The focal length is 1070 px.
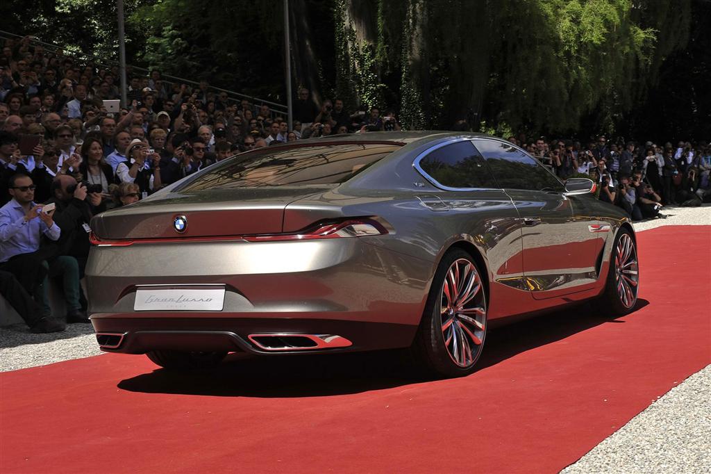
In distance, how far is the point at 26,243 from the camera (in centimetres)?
976

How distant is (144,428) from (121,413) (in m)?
0.46

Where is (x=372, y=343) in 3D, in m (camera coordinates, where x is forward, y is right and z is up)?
(5.70, 0.09, -0.57)

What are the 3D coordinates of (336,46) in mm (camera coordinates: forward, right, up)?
(26453, -472, 4697)

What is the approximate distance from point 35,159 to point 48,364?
4.16m

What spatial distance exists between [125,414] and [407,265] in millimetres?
1691

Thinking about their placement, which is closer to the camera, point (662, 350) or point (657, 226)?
point (662, 350)

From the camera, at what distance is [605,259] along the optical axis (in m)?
8.34

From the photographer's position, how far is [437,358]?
6031mm

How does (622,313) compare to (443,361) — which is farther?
(622,313)

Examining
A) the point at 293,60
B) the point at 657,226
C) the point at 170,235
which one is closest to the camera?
the point at 170,235

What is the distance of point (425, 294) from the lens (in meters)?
5.90

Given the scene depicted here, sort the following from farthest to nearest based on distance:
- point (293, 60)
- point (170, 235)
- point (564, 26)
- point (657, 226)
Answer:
point (293, 60) > point (564, 26) > point (657, 226) > point (170, 235)

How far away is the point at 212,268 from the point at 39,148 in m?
6.38

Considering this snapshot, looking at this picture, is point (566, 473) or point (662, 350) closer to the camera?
point (566, 473)

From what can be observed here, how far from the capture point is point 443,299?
20.0 ft

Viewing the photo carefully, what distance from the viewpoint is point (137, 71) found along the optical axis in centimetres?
3231

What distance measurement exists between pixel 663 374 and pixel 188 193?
291 cm

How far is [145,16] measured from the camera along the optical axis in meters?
34.7

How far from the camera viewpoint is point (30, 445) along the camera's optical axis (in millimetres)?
5031

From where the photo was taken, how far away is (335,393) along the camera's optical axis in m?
5.96

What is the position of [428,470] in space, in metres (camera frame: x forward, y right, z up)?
(4.25, 0.29, -0.93)

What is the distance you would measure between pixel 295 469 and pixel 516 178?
12.0 ft
